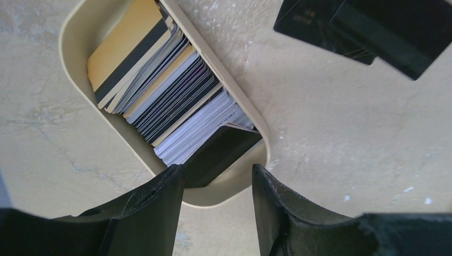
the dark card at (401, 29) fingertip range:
0.17 meters
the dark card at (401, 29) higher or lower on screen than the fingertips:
higher
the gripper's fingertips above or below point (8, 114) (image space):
below
